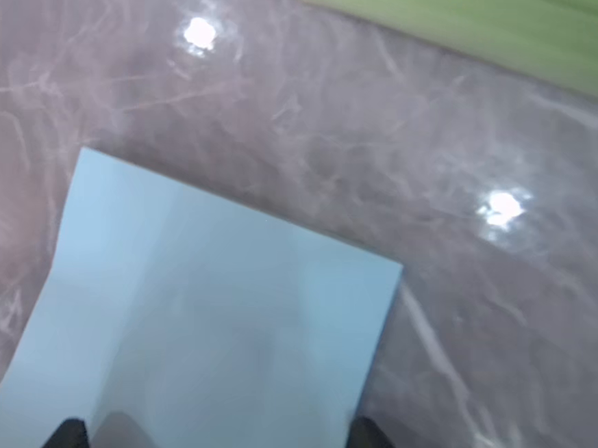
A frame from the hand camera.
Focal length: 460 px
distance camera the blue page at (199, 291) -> about 105 millimeters
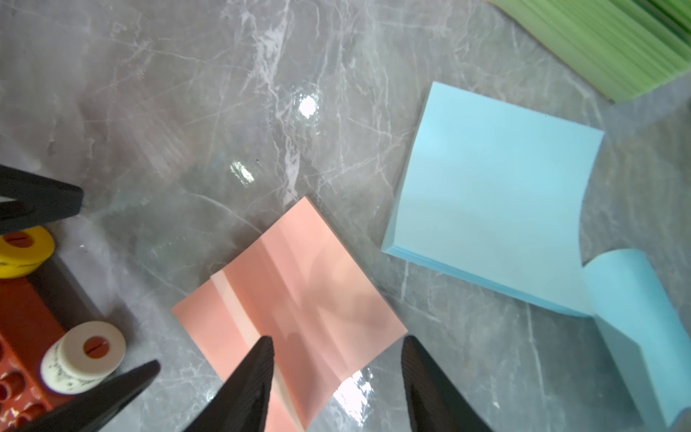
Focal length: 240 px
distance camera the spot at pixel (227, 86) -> about 124 millimeters
